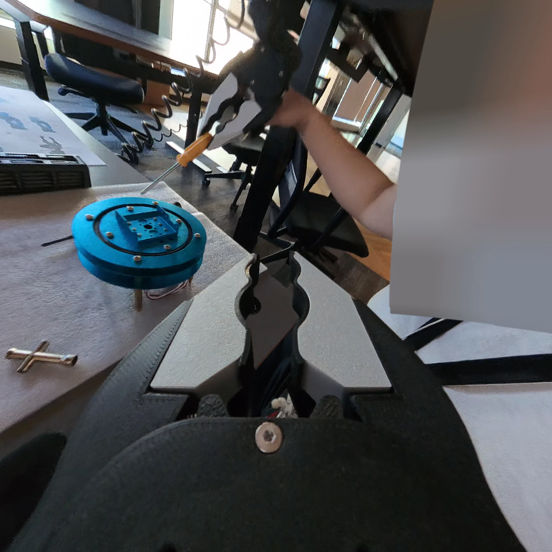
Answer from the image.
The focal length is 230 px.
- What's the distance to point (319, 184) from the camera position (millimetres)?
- Around 3225 mm.
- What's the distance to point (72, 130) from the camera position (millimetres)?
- Around 483 mm.
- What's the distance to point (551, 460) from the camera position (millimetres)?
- Around 142 mm.
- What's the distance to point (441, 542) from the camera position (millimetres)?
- Around 38 mm.
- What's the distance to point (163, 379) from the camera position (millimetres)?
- Around 66 mm.
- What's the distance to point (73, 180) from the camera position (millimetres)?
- Around 345 mm.
